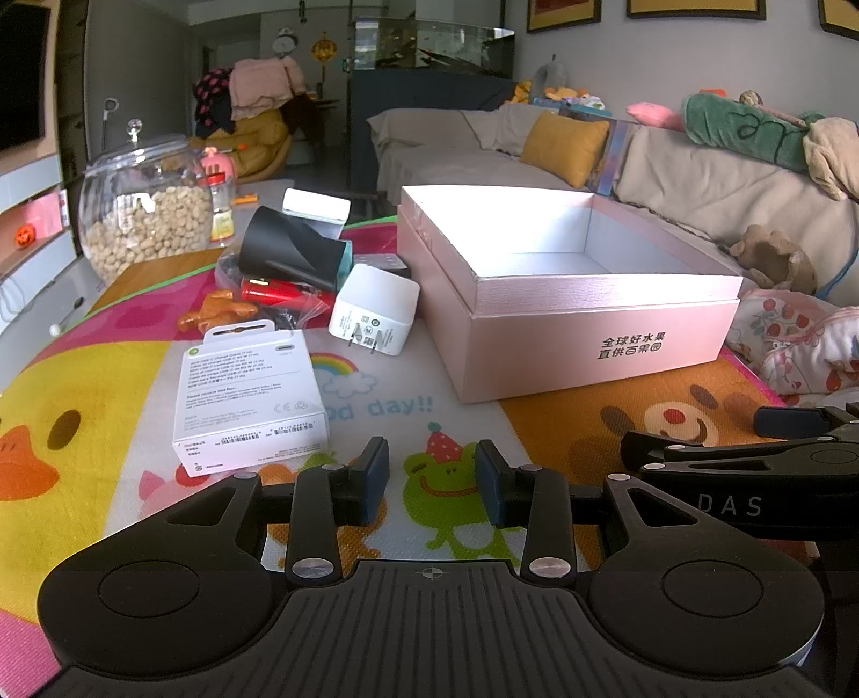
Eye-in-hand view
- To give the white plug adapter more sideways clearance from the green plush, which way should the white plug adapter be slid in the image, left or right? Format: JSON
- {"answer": "left"}
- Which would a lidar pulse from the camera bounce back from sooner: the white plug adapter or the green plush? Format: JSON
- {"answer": "the white plug adapter"}
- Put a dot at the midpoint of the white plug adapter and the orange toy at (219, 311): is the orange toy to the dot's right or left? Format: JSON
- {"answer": "left"}
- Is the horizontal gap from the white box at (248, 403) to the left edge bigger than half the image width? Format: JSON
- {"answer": "no"}
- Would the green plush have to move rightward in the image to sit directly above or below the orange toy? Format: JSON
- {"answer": "no"}
